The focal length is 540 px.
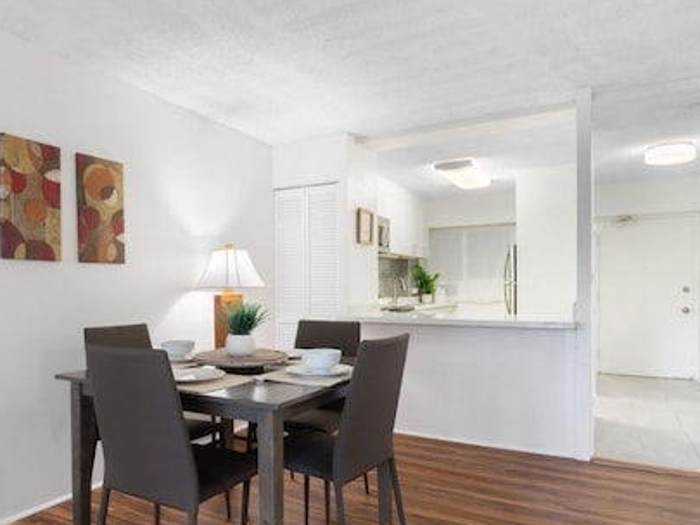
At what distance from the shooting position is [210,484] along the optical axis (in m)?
1.78

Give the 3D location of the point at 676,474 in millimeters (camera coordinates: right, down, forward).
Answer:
(1889, 1248, 3377)

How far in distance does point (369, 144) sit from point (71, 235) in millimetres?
2649

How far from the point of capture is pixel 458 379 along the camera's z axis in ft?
13.0

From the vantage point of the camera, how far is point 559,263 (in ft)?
19.1

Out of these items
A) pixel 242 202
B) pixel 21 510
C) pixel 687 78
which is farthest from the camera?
pixel 242 202

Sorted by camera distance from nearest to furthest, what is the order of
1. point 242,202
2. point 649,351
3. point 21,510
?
point 21,510
point 242,202
point 649,351

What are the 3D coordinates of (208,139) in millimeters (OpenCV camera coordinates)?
(-1029, -885, 3866)

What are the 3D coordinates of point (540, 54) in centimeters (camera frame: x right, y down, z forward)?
(99, -110, 311)

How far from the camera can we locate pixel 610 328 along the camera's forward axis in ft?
22.7

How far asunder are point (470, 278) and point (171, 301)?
15.4ft

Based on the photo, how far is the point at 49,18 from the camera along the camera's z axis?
94.1 inches

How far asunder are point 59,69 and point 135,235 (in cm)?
99

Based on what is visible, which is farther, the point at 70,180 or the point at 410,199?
the point at 410,199

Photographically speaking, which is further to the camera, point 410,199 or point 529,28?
point 410,199

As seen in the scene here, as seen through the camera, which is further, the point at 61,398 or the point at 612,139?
the point at 612,139

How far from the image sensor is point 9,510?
2.37 m

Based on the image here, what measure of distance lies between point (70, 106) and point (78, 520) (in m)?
2.08

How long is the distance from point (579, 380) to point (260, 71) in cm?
274

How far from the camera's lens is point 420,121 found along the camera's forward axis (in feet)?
13.8

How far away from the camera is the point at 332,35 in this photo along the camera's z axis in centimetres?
271

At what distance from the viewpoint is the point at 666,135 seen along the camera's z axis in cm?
479

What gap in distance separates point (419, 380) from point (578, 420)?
3.45 ft
